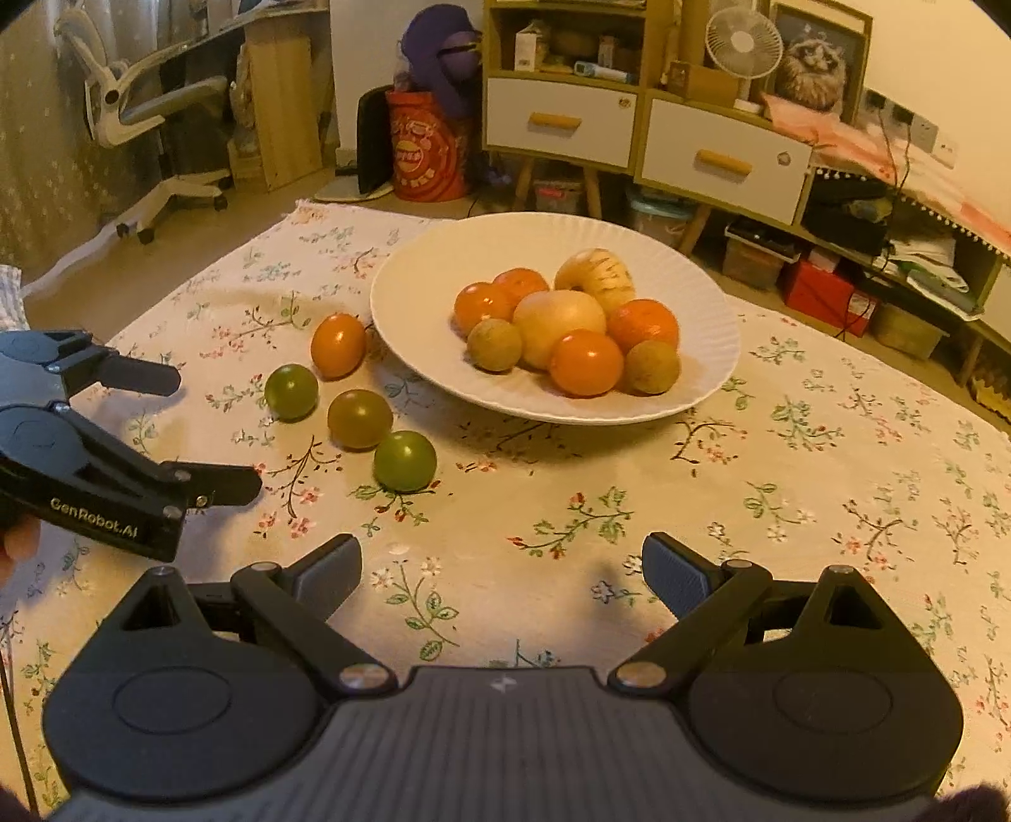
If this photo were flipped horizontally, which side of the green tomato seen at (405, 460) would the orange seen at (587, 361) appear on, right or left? left
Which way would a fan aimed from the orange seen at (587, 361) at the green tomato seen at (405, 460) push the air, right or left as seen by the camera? left
